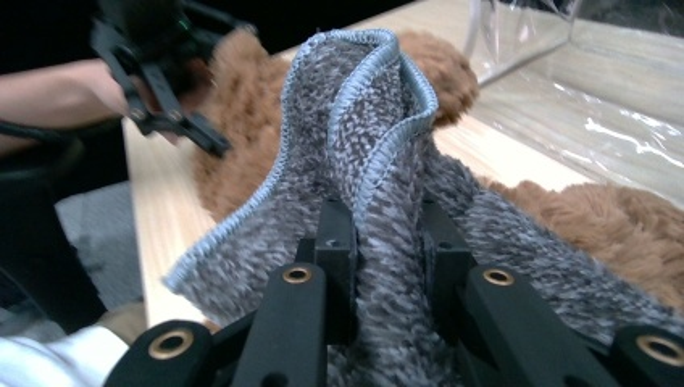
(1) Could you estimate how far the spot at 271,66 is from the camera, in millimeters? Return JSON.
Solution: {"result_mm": 234}
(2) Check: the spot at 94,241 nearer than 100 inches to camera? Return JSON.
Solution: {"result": true}
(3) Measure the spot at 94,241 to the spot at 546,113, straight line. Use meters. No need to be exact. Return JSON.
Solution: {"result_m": 1.59}
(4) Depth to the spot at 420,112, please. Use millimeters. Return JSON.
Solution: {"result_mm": 99}
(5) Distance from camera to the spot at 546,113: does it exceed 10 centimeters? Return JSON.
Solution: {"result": true}
